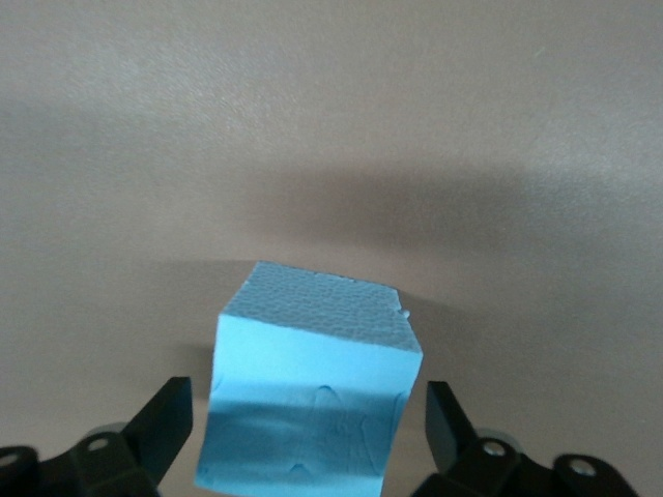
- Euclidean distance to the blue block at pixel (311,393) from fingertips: 5.0 cm
